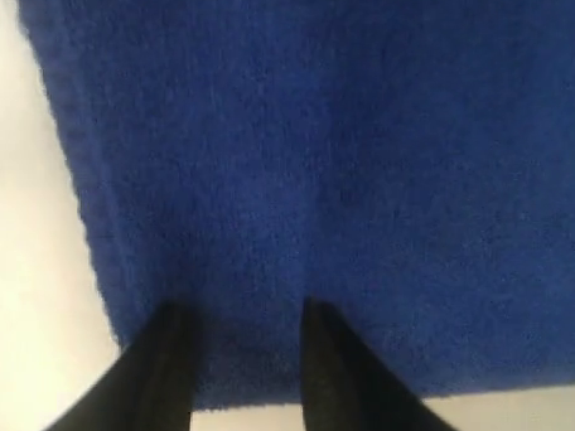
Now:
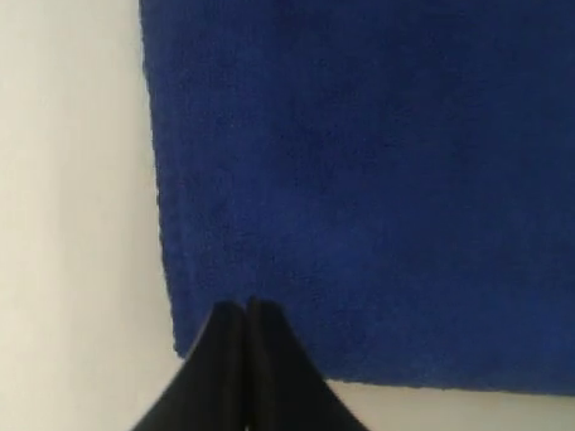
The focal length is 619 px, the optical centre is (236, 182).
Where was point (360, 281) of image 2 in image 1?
[369, 275]
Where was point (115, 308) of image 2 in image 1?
[54, 340]
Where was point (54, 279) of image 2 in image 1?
out of view
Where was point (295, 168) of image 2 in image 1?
[270, 141]
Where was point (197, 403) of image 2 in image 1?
on the gripper
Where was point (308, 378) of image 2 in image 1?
on the gripper
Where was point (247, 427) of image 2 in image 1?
on the gripper
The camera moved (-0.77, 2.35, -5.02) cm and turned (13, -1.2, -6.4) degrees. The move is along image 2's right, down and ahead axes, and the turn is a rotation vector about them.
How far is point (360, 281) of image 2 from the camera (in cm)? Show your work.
Same point in image 1: (369, 275)
Lens distortion: small
With the camera's turn undone = (369, 275) rotated by (-13, 1.2, 6.4) degrees = (372, 443)
Disparity in y = 443 - 281 = 162 px
Pixels from centre = 443 - 182 = 261 px
Depth = (focal length * move down - pixels from centre * move ahead) / disparity = (619 * 2.35 - 261 * (-5.02)) / 162 = (1454.65 - (-1310.22)) / 162 = 2764.87 / 162 = 17.1 cm
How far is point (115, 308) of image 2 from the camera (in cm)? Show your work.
Same point in image 1: (54, 340)
Lens distortion: small
With the camera's turn undone = (54, 340) rotated by (-13, 1.2, 6.4) degrees = (27, 476)
Disparity in y = 476 - 308 = 168 px
Pixels from centre = 476 - 182 = 294 px
Depth = (focal length * move down - pixels from centre * move ahead) / disparity = (619 * 2.35 - 294 * (-5.02)) / 168 = (1454.65 - (-1475.88)) / 168 = 2930.53 / 168 = 17.4 cm
